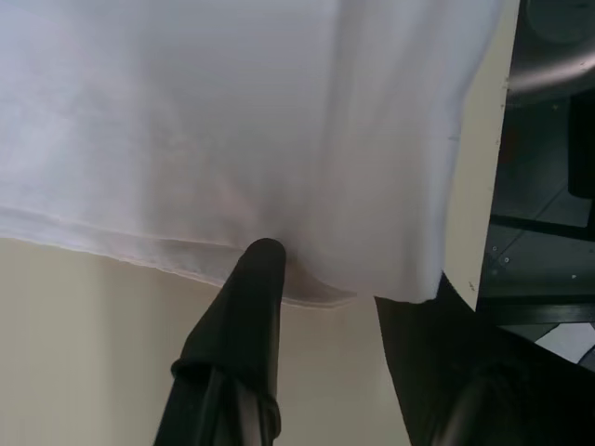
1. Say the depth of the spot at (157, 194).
approximately 9.2 centimeters
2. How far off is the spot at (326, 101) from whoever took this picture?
approximately 8.6 centimeters
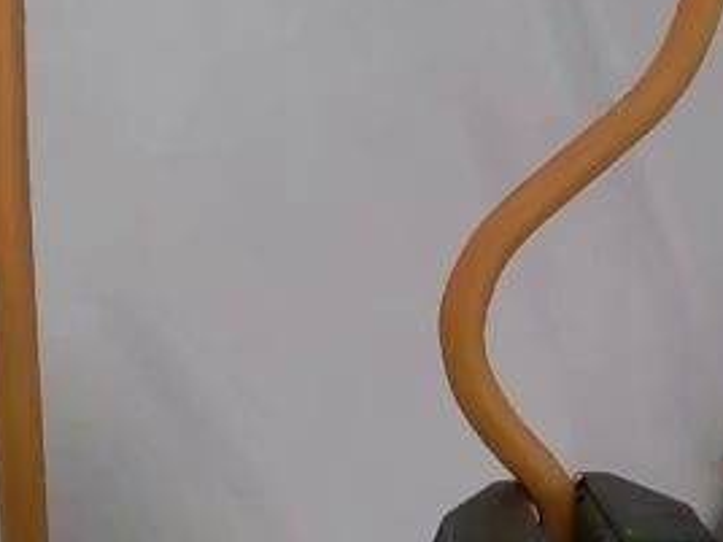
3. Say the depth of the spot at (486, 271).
approximately 9.9 centimeters
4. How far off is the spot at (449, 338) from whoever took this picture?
approximately 9.7 centimeters
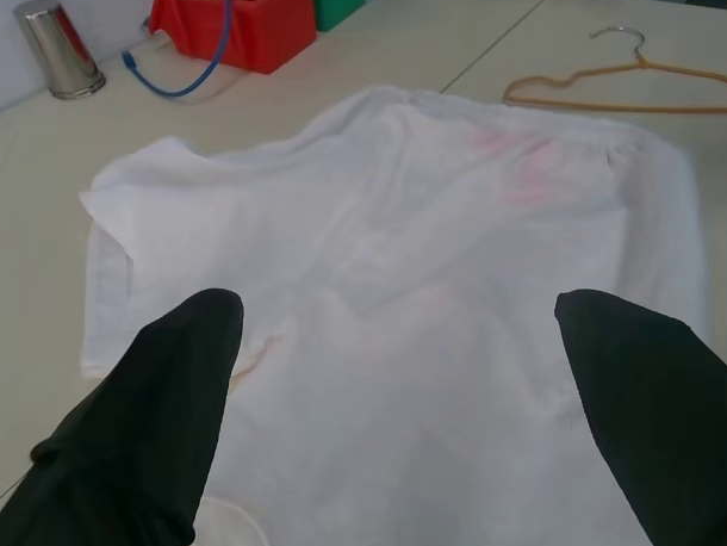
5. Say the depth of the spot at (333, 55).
approximately 54.5 centimeters
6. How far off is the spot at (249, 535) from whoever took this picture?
approximately 20.2 centimeters
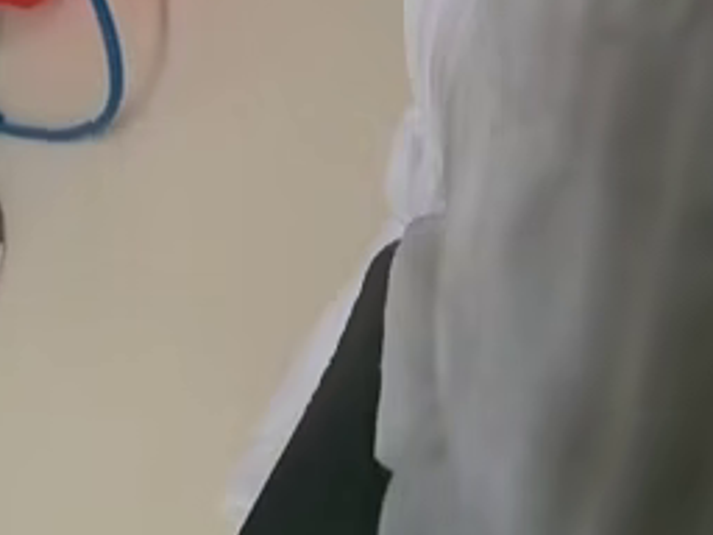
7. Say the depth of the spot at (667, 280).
approximately 7.4 centimeters
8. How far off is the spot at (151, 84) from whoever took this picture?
approximately 44.2 centimeters
